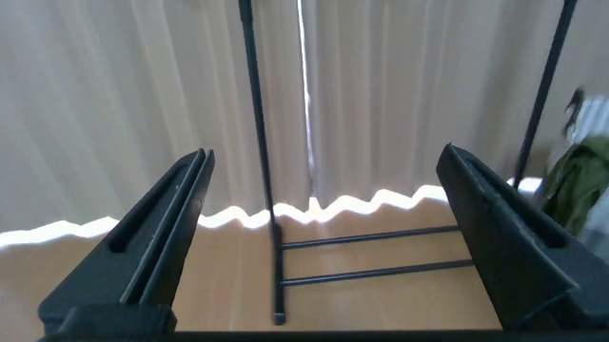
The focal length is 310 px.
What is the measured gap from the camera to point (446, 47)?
38.57 inches

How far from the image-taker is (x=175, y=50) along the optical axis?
0.928m

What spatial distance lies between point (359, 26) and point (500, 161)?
77.6 cm

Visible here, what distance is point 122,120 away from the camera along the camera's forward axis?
1048mm

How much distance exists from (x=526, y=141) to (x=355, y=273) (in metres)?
0.625

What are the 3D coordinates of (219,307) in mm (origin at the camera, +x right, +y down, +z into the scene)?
(-242, 413, 932)

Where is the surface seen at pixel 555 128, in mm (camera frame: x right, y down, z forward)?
(949, -155, 1137)

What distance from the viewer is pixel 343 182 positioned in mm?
1228

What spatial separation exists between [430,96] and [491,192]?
99.7 cm

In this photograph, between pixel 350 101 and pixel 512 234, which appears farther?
pixel 350 101

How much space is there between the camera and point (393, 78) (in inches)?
40.30

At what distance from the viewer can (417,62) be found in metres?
0.987

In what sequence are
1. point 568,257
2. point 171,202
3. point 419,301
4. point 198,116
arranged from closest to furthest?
point 568,257 < point 171,202 < point 419,301 < point 198,116

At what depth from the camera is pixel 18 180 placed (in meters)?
1.140

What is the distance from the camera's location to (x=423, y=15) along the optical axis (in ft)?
2.994

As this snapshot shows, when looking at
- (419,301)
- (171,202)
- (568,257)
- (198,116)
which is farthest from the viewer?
(198,116)

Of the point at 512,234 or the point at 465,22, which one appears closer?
the point at 512,234

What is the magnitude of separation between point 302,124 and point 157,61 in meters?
0.496

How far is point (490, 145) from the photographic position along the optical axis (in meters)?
1.159

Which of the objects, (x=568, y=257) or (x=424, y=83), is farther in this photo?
(x=424, y=83)

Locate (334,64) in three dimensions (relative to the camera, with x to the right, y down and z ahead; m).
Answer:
(0.111, -0.342, 0.994)

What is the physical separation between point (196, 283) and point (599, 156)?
3.565 ft

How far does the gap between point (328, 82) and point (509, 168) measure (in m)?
0.815
